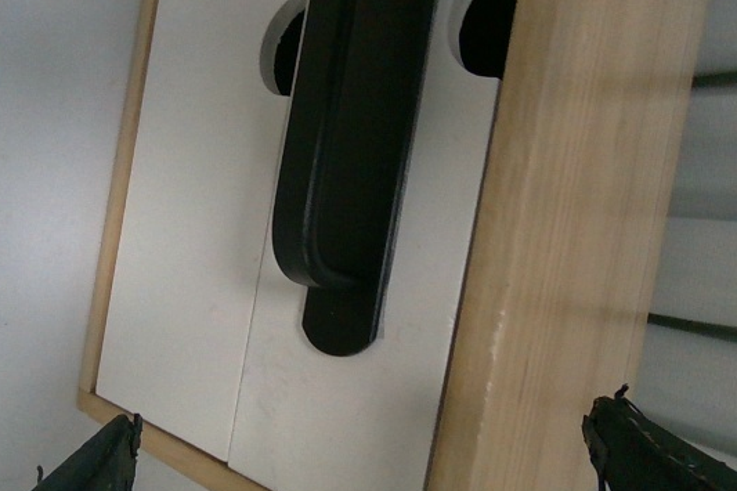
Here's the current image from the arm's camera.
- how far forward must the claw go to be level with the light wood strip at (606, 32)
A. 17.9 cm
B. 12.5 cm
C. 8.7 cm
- B
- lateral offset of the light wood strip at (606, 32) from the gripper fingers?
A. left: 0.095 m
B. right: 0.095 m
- B
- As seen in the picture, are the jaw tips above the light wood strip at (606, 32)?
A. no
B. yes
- A
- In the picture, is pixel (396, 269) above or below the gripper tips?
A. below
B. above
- B
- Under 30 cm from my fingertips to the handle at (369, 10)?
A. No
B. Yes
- B
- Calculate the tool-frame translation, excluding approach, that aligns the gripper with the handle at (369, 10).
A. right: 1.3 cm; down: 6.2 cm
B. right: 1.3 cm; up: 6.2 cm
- B
